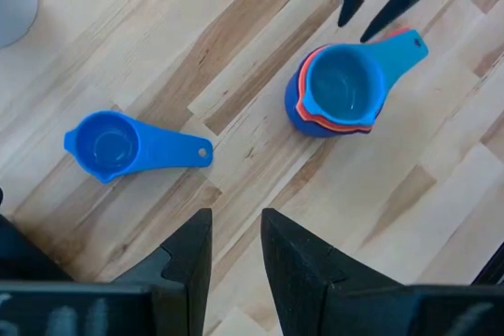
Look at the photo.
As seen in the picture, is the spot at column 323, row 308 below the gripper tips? Yes.
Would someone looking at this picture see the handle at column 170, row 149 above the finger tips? Yes.
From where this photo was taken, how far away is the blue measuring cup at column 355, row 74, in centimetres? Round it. 29 centimetres.
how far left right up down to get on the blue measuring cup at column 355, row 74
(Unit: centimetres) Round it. Right: 13 centimetres / up: 4 centimetres.
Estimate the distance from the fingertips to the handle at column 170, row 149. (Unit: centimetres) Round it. 19 centimetres.
